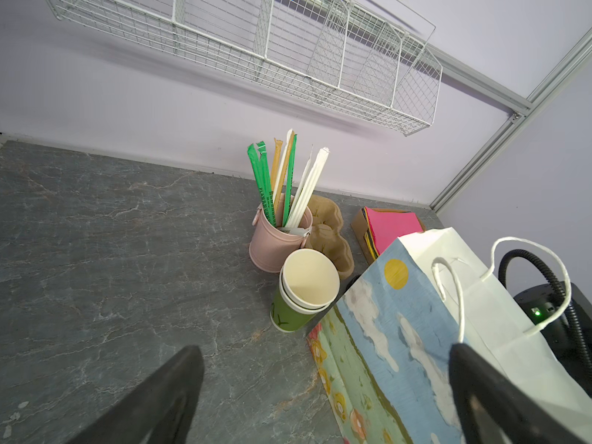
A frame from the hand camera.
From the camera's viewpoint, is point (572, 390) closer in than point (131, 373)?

yes

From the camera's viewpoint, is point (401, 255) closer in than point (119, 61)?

yes

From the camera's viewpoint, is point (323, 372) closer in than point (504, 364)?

no

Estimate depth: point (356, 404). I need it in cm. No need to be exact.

About 33 centimeters.

